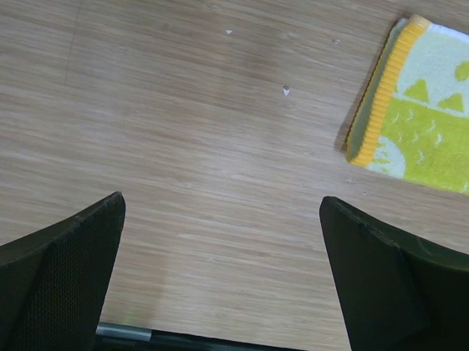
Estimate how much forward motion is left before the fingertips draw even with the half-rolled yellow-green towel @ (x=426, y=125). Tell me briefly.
It's 112 mm.

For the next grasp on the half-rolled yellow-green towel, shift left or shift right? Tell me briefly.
Right, judging by the image.

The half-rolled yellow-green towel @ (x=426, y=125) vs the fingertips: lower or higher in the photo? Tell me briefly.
The half-rolled yellow-green towel @ (x=426, y=125) is higher in the photo.

